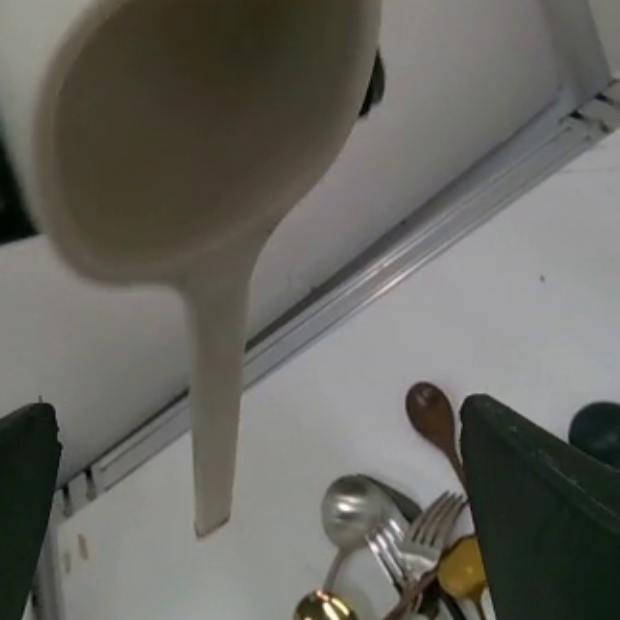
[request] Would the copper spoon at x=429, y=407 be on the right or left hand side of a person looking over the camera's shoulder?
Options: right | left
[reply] right
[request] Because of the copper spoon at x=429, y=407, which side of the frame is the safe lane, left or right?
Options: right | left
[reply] left
